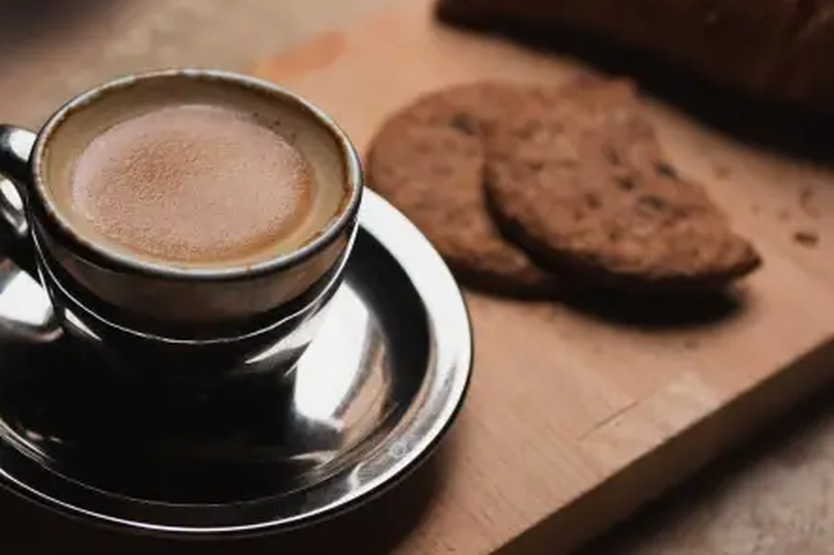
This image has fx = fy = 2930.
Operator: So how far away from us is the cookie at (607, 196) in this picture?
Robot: Roughly 70.0 centimeters
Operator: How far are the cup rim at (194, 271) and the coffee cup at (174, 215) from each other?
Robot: Roughly 2.6 centimeters
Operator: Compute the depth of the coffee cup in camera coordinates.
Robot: Roughly 62.1 centimeters
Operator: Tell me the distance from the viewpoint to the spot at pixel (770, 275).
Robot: Roughly 70.8 centimeters
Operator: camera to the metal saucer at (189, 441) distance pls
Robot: Roughly 63.4 centimeters
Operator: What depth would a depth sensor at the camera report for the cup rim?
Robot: Roughly 59.8 centimeters
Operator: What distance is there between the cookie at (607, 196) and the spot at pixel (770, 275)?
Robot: Roughly 4.5 centimeters
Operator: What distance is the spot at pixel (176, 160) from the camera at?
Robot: Roughly 63.5 centimeters
